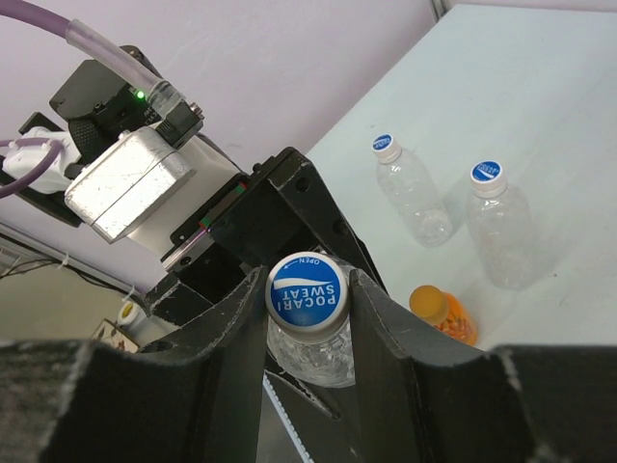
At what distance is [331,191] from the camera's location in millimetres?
776

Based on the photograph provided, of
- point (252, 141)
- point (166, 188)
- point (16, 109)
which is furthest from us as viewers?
point (252, 141)

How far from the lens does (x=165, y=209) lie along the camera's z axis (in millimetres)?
177

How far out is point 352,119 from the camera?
0.86 m

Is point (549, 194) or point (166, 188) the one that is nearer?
point (166, 188)

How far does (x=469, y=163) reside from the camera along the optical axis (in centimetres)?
62.9

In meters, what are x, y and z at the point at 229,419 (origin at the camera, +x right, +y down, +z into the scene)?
(-0.017, 0.038, 0.076)

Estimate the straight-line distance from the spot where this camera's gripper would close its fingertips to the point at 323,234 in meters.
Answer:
0.05

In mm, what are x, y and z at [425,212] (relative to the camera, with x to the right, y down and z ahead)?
(158, -29, 529)

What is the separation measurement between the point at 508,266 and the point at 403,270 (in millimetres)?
173

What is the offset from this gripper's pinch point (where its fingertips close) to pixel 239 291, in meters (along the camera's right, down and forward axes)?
(-0.021, 0.001, -0.036)

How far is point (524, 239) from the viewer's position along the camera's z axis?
1.350 feet

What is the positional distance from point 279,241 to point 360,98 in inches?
32.92

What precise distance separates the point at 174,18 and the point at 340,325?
73.6 cm

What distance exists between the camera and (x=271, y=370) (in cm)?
20.5

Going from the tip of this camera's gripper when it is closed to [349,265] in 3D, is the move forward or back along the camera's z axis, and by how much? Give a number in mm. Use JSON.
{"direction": "forward", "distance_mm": 47}

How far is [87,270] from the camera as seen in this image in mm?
803

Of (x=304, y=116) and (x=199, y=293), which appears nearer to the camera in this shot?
(x=199, y=293)

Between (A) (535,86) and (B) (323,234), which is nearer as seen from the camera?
(B) (323,234)

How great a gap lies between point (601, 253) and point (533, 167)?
0.17 m

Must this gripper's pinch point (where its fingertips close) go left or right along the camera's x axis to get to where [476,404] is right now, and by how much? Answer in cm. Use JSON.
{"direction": "right", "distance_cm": 1.9}

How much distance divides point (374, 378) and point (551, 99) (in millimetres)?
686

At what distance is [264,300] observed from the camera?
12.6 cm

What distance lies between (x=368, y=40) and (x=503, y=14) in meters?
0.29

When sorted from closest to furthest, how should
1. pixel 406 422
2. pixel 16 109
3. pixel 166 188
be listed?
1. pixel 406 422
2. pixel 166 188
3. pixel 16 109

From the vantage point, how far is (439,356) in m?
0.07

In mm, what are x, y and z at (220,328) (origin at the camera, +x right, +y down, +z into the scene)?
(-21, 22, 87)
